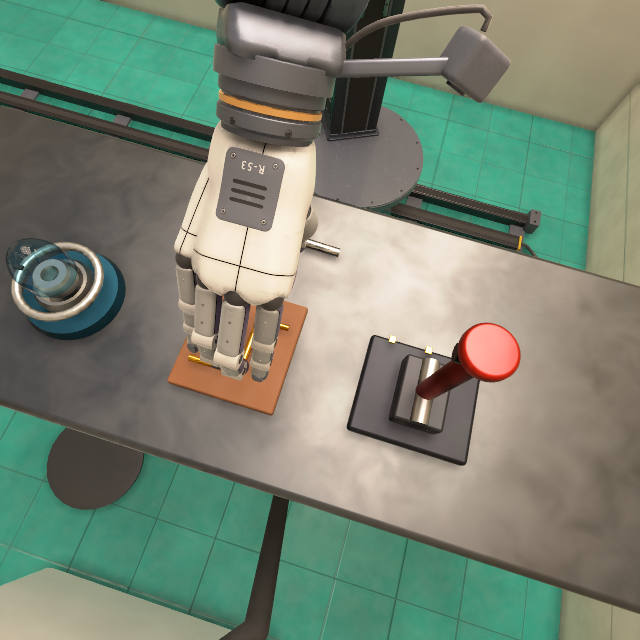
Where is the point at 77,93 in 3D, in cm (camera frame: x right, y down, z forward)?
(-99.5, -92.9, 167.5)

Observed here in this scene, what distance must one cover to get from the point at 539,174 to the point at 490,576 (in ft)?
4.948

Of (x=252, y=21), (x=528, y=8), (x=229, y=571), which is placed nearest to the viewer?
(x=252, y=21)

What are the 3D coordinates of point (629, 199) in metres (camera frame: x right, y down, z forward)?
(1.071, -0.417, 1.413)

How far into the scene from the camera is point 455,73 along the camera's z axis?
0.197 m

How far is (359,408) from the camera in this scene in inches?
18.46

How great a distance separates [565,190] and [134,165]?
1.711 metres

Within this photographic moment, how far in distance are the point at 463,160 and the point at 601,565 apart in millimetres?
1603

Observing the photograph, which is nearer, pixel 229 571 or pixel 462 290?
pixel 462 290

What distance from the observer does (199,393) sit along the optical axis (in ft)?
1.578

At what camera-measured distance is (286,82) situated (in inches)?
7.82

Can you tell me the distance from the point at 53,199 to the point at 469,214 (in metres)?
1.443

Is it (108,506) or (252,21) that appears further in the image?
(108,506)

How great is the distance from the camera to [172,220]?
1.838 ft

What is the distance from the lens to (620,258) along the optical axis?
1.365m

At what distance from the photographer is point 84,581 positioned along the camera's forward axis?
1076 millimetres

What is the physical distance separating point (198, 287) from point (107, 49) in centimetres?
215.3

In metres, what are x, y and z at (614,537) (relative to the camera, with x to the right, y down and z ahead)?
(0.325, 0.240, 0.450)

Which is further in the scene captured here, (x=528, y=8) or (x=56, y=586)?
(x=528, y=8)

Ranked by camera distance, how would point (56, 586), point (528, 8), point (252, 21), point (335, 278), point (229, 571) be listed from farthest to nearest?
point (528, 8)
point (229, 571)
point (56, 586)
point (335, 278)
point (252, 21)

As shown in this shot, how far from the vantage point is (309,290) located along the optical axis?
1.754 ft

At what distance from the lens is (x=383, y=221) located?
57.8 cm

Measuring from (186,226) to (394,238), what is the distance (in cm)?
37.5
